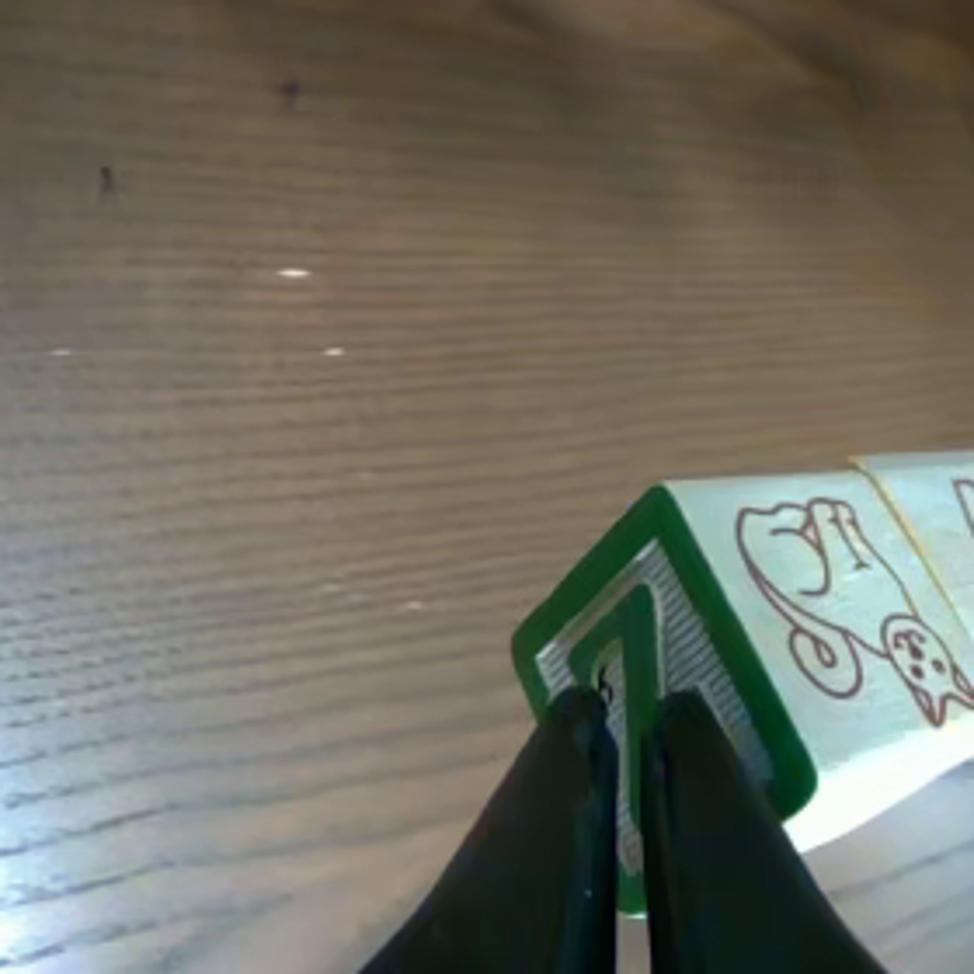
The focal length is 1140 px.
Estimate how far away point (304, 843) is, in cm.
23.2
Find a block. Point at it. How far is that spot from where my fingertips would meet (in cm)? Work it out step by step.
Where the fingertips would meet: at (623, 749), depth ≈ 9.5 cm
Block: at (899, 603), depth ≈ 10.7 cm
Ahead = object depth - fingertip depth = 10.7 - 9.5 = 1.2 cm
Right of the fingertips ≈ 2.6 cm
Down from the fingertips ≈ -1.0 cm
Distance = √(ahead² + right² + down²) = √(1.2² + 2.6² + (-1.0)²) = 3.0 cm
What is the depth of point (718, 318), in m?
0.291
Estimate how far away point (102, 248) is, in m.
0.198
